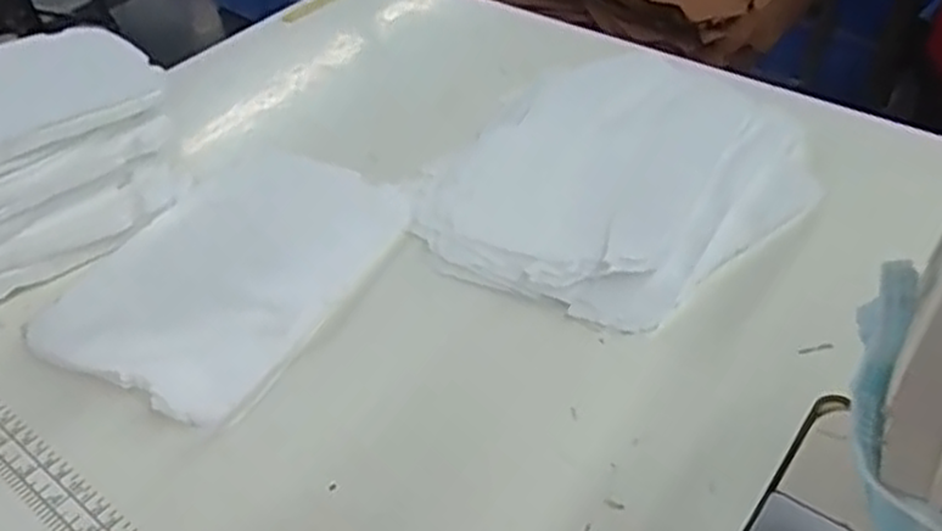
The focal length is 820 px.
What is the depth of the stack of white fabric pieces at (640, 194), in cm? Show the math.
Endpoints: (478, 284), (730, 86)
Real size: about 19.4 cm
Apparent size = sqrt((730 - 478)^2 + (284 - 86)^2) = 320 px
Distance from the camera = focal length * real size / apparent size = 820 * 19.4 / 320 = 49.7 cm
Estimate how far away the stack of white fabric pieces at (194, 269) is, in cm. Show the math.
Endpoints: (27, 342), (405, 202)
Real size: about 22.8 cm
Apparent size = sqrt((405 - 27)^2 + (342 - 202)^2) = 403 px
Distance from the camera = focal length * real size / apparent size = 820 * 22.8 / 403 = 46.4 cm
